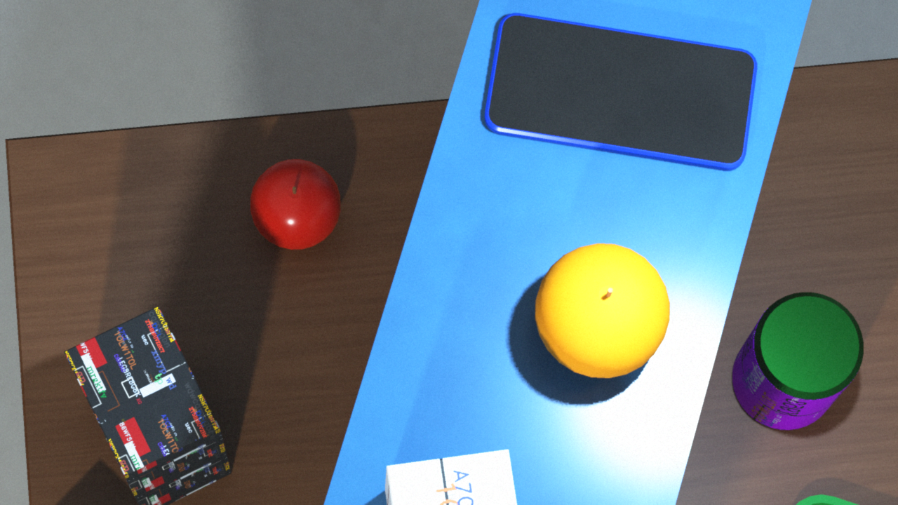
* **distance from the box at pixel (151,409) to the phone at pixel (621,91):** 0.40 m
* **lens-to-box at pixel (151,409) distance:** 1.63 m
* **more remote of the phone at pixel (621,91) and the can at pixel (797,360):** the can
* **farther from camera (the point at (1,397) vs the point at (106,394)):** the point at (1,397)
* **lens-to-point at (137,485) distance:** 1.66 m
* **camera-to-point at (775,156) distance:** 1.85 m
* **closer to camera (the point at (471,219) vs the point at (273,302)):** the point at (471,219)
